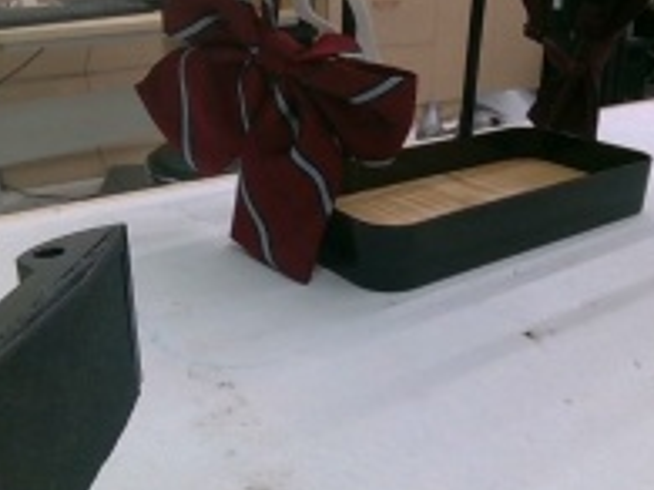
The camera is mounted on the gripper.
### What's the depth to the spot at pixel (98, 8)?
158.4 centimeters

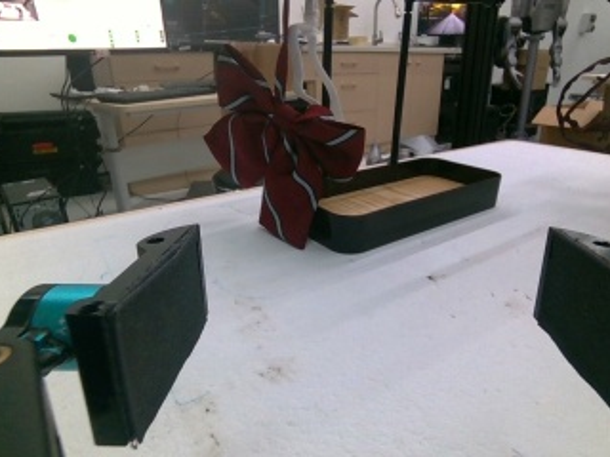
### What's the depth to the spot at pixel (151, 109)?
133.1 centimeters

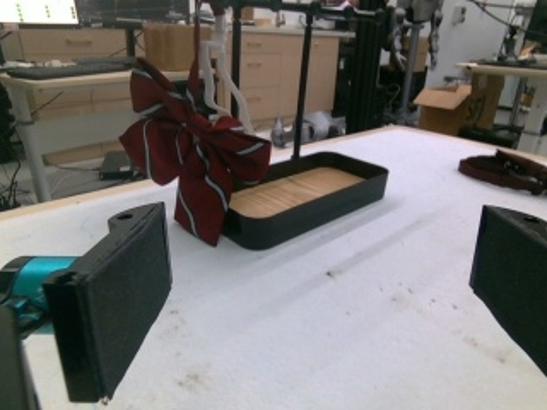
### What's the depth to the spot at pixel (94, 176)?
221.3 centimeters

